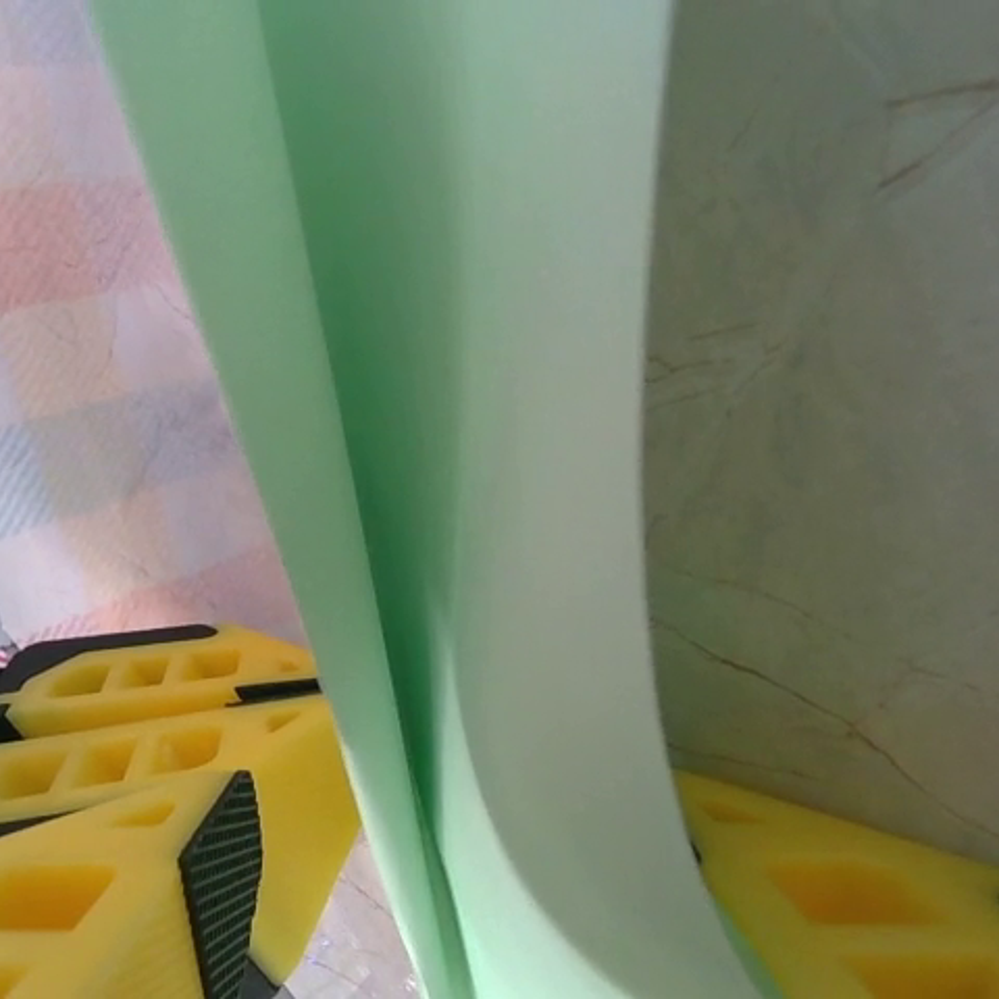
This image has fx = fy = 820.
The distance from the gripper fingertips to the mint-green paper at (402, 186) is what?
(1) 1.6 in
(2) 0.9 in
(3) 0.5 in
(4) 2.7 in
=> (4) 2.7 in
